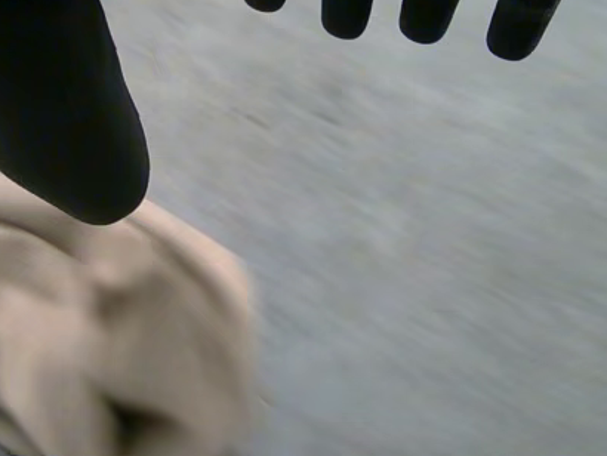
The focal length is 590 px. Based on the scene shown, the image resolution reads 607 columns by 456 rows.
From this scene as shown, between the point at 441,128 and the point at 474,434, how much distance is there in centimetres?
37.9

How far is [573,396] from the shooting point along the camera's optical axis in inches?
28.90

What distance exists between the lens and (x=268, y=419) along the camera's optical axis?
2.308ft

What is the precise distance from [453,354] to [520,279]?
4.54 inches

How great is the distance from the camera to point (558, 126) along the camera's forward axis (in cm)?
64.5

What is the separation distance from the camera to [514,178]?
0.655 metres

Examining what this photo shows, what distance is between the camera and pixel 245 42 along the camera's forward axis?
0.588m

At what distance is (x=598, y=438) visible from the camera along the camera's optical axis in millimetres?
753

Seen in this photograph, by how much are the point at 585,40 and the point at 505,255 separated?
0.235m

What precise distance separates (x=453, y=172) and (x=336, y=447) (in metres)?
0.359

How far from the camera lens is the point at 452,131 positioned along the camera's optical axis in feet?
2.082

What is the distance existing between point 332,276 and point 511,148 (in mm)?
234

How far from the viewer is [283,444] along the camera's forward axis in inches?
28.12

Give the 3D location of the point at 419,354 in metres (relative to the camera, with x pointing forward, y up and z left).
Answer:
(0.700, -0.149, -0.135)

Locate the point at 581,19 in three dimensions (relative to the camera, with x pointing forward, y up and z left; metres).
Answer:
(0.619, 0.210, -0.278)

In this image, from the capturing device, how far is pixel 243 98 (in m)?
0.602

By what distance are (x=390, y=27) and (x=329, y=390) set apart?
412 millimetres

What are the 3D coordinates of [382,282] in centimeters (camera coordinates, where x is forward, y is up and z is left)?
(67.1, -6.1, -8.8)
